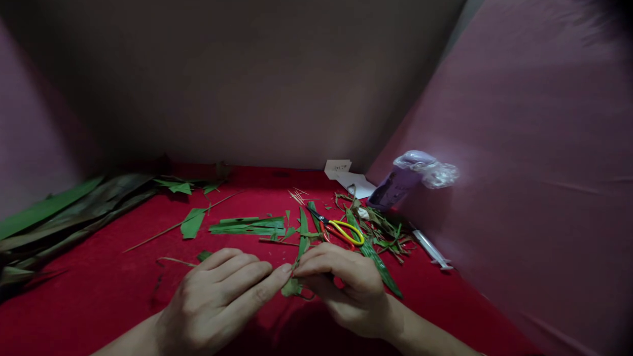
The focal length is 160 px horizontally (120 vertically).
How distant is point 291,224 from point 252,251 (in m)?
0.10

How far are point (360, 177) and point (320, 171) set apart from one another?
15.6 centimetres

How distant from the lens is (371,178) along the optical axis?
2.046 feet

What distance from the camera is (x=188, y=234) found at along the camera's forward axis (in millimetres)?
279

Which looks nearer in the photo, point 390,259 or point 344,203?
point 390,259

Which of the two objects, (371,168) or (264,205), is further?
(371,168)

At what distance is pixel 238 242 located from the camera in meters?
0.29

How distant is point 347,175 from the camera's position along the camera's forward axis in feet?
2.06

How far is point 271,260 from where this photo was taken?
0.874 ft

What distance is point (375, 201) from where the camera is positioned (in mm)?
457

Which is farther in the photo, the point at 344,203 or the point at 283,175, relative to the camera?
the point at 283,175

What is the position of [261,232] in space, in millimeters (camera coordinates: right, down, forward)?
(-112, 149, 317)

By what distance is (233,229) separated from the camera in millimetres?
307

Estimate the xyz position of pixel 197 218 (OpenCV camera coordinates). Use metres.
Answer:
(-0.251, 0.113, 0.312)

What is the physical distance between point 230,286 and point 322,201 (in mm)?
341

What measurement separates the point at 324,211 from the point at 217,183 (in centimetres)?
31.4

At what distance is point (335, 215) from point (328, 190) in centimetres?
11.9

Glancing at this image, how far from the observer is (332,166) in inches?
25.22

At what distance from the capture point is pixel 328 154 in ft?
2.06

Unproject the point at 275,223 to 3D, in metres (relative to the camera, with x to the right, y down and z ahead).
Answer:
(-0.091, 0.135, 0.343)

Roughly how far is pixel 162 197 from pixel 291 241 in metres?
0.34

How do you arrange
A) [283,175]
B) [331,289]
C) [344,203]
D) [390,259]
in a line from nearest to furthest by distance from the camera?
[331,289], [390,259], [344,203], [283,175]

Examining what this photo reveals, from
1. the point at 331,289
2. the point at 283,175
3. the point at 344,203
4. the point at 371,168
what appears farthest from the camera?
the point at 371,168
